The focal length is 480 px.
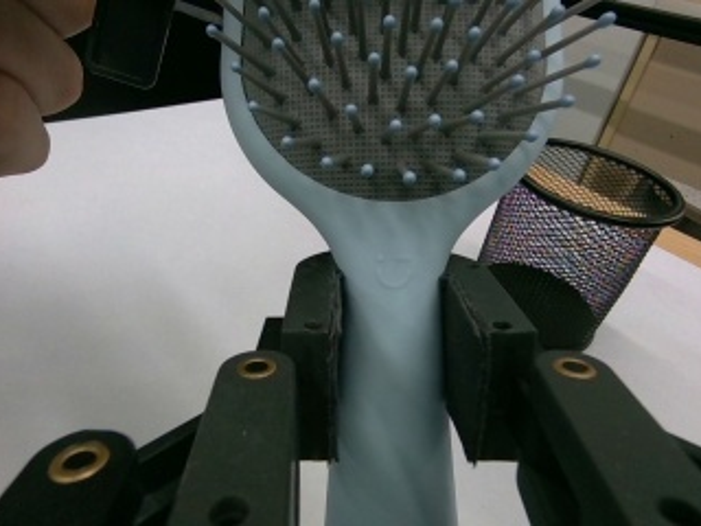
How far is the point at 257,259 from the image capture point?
1.034 ft

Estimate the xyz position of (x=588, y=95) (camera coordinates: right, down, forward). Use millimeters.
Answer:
(666, -470, 1334)

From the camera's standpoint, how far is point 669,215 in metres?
0.226

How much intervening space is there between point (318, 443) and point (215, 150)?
397mm

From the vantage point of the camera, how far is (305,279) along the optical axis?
0.092m

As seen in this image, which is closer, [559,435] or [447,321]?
[559,435]

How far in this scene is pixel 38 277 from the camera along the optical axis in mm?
274

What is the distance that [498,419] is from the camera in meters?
0.078

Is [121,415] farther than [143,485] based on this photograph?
Yes

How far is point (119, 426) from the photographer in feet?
0.683

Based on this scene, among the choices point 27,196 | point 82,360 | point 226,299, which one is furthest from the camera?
point 27,196

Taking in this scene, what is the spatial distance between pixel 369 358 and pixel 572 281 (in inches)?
7.45

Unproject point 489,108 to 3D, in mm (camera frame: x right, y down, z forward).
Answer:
(28, -31, 95)

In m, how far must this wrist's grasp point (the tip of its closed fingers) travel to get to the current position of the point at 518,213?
0.162

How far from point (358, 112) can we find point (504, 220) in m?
0.189

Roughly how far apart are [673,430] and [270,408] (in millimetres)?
267

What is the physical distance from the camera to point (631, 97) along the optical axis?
129.6 centimetres

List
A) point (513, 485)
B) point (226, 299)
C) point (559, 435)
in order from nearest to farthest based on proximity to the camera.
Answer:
point (559, 435) → point (513, 485) → point (226, 299)

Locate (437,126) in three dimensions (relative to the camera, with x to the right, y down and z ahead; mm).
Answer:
(17, -26, 92)

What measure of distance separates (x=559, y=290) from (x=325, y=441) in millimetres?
207

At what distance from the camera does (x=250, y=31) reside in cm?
9.0

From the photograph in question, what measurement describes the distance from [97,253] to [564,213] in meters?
0.272

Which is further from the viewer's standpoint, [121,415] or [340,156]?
[121,415]

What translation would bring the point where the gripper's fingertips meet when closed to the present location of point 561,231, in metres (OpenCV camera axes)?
(0.094, -0.022, 0.118)

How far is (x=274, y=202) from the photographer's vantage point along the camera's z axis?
374 mm

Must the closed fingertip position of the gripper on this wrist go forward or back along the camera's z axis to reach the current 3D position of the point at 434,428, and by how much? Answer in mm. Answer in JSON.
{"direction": "back", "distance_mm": 23}

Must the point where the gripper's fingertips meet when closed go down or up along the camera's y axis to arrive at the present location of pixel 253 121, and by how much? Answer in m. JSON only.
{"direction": "up", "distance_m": 0.034}
